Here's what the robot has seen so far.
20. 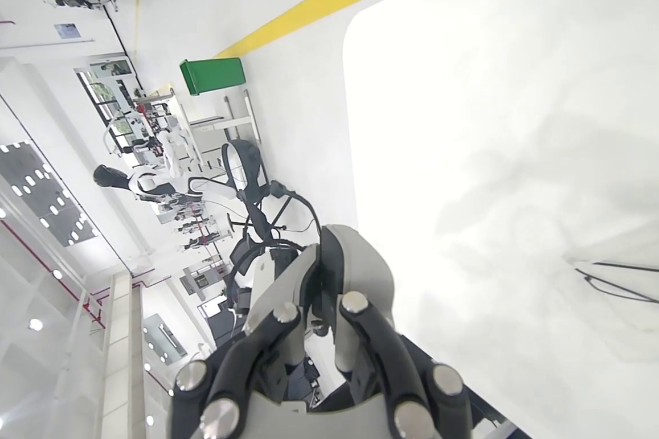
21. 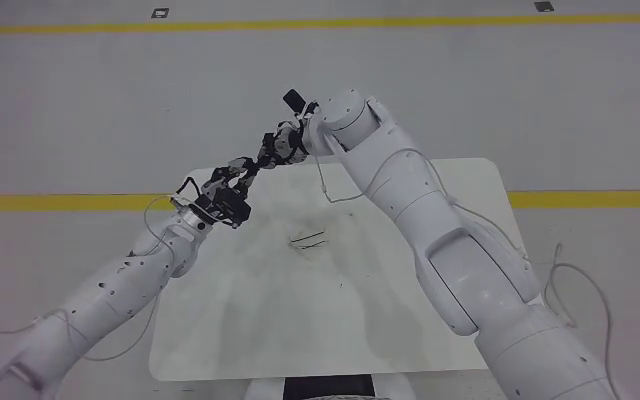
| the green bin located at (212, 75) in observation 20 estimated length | 1.6 ft. |
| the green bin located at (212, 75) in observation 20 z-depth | 7.0 ft. |
